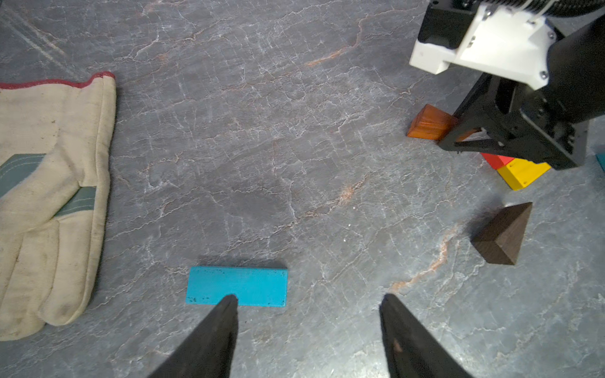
To fit around the orange-brown wedge at [429, 123], the fingers should spread 3.8 cm.
Along its longest axis, the dark brown wedge at [501, 234] measures 6.2 cm.
The distance between the lens and the teal bar is 19.5 cm.
Ranking the dark brown wedge at [501, 234] and the orange-brown wedge at [429, 123] by depth, the farther comes out as the orange-brown wedge.
